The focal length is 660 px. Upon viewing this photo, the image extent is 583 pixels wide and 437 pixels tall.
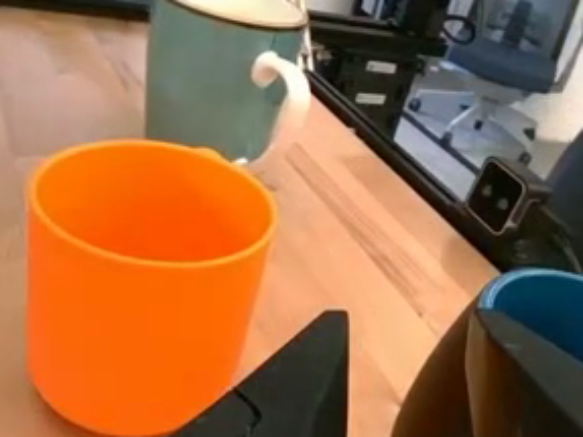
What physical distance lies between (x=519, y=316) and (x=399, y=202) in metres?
0.277

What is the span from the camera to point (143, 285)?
0.212 meters

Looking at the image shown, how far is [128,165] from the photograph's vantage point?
27.2 centimetres

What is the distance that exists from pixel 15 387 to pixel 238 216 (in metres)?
0.111

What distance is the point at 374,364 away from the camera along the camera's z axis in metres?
0.327

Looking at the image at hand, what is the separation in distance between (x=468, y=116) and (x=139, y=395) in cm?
346.5

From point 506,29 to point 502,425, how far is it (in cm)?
342.5

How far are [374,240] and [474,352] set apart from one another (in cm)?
34.1

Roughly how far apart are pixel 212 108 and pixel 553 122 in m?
3.488

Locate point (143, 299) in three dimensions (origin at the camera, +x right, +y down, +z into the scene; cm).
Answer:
(-4.7, 2.6, 21.5)

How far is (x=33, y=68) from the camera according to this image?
21.55 inches

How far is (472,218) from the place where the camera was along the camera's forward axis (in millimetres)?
471

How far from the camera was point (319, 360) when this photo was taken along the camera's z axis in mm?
82

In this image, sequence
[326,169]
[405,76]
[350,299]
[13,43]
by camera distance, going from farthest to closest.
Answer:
[405,76] > [13,43] > [326,169] > [350,299]

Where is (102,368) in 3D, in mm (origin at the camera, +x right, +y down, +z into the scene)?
(-64, 52, 232)

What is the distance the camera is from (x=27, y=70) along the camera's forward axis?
21.26 inches

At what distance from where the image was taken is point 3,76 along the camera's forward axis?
522mm

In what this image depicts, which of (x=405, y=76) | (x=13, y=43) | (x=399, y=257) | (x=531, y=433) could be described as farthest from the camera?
(x=405, y=76)

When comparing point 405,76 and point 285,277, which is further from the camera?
point 405,76

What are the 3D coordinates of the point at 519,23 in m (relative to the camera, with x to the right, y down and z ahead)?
(1.130, -0.966, 3.168)

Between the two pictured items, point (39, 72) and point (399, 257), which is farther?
point (39, 72)

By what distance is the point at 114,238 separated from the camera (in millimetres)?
280

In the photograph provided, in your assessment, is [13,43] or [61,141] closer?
[61,141]
